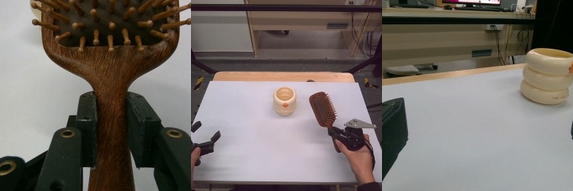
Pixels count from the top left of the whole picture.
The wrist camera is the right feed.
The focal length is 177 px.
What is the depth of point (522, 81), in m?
0.391
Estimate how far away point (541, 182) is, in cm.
20.3
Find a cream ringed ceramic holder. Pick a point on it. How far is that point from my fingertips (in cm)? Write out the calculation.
Where the fingertips would meet: pixel (485, 105), depth ≈ 11.4 cm
Cream ringed ceramic holder: pixel (547, 76), depth ≈ 33.9 cm
Forward = object depth − fingertip depth = 33.9 − 11.4 = 22.5 cm
Right of the fingertips ≈ 13.8 cm
Down from the fingertips ≈ -4.1 cm
Total distance = √(forward² + right² + down²) = √(22.5² + 13.8² + (-4.1)²) = 26.7 cm
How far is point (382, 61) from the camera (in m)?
1.358
